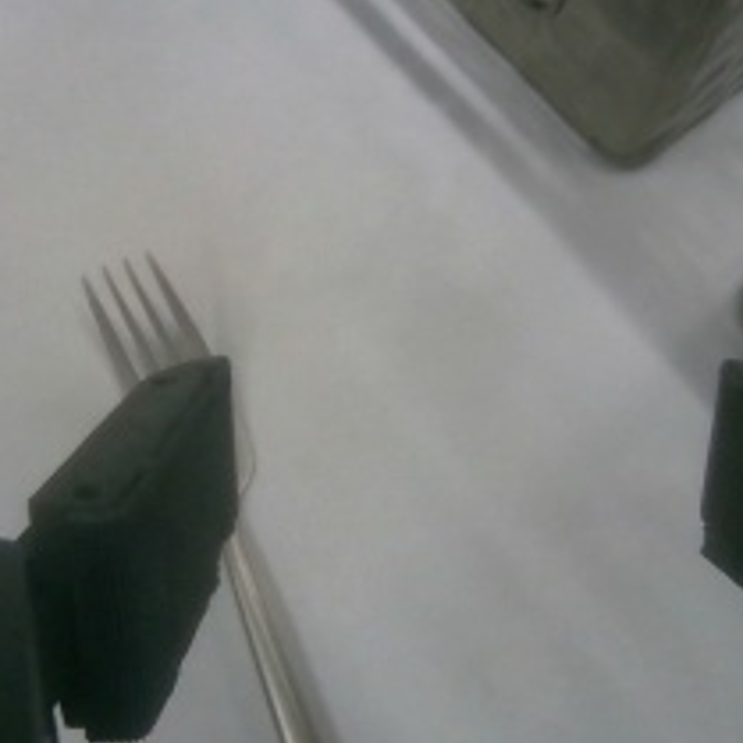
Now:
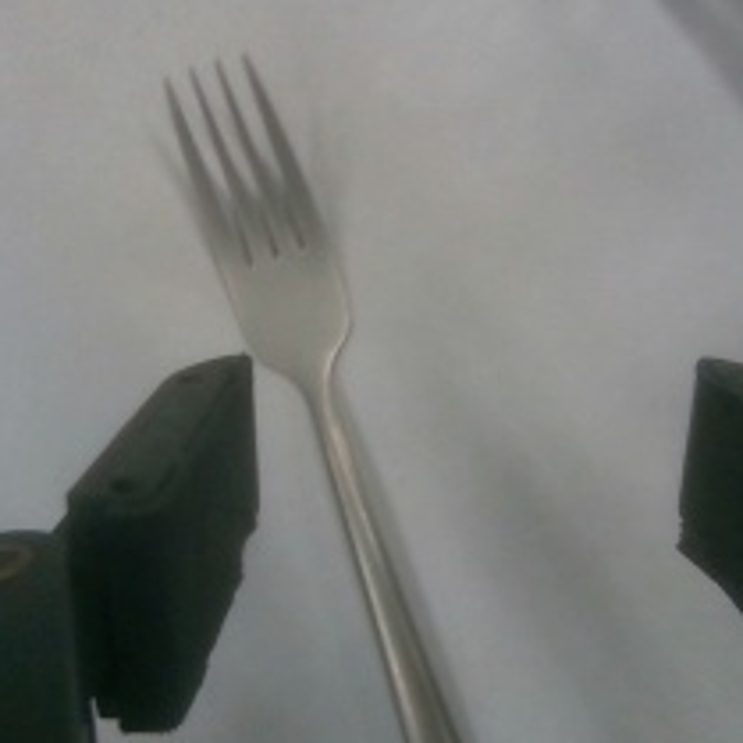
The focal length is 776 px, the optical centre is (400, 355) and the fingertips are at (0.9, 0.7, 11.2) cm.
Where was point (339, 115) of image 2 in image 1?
[239, 288]
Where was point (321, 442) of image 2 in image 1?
[231, 576]
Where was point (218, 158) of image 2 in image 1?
[129, 330]
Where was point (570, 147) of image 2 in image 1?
[436, 301]
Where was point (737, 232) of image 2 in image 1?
[580, 363]
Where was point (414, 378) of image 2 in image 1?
[312, 510]
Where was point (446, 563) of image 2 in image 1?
[347, 674]
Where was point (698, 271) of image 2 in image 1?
[551, 399]
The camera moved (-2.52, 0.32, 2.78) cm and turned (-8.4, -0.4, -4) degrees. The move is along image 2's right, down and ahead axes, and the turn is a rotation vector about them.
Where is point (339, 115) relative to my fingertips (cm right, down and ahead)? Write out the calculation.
In image 1: (239, 288)
Lens distortion: small
Without the rotation = (239, 288) rotated by (8.4, 0.4, 4) degrees = (250, 160)
Shift in x = 250 - 339 = -89 px
Pixels from centre = 250 - 400 = -150 px
Depth = (focal length * move right - pixels from centre * move ahead) / shift = (776 * (-2.52) - (-150) * 2.78) / (-89) = (-1955.52 - (-417)) / (-89) = -1538.52 / (-89) = 17.3 cm
Right of the camera = (x - centre x) * depth / focal length = (339 - 400) * 17.3 / 776 = -1.4 cm
Down from the camera = (y - centre y) * depth / focal length = (115 - 355) * 17.3 / 776 = -5.4 cm
From the fingertips = (right, down, depth) - fingertips = (-1.4, -5.4, 17.3) - (0.9, 0.7, 11.2) = (-2.3, -6.1, 6.1) cm
Between the fingers? no
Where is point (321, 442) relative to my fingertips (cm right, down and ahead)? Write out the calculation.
In image 1: (231, 576)
Lens distortion: small
Without the rotation = (231, 576) rotated by (8.4, 0.4, 4) degrees = (231, 445)
Shift in x = 231 - 321 = -90 px
Pixels from centre = 231 - 400 = -169 px
Depth = (focal length * move right - pixels from centre * move ahead) / shift = (776 * (-2.52) - (-169) * 2.78) / (-90) = (-1955.52 - (-469.82)) / (-90) = -1485.7 / (-90) = 16.5 cm
Right of the camera = (x - centre x) * depth / focal length = (321 - 400) * 16.5 / 776 = -1.7 cm
Down from the camera = (y - centre y) * depth / focal length = (442 - 355) * 16.5 / 776 = 1.8 cm
From the fingertips = (right, down, depth) - fingertips = (-1.7, 1.8, 16.5) - (0.9, 0.7, 11.2) = (-2.6, 1.1, 5.3) cm
Between the fingers? no
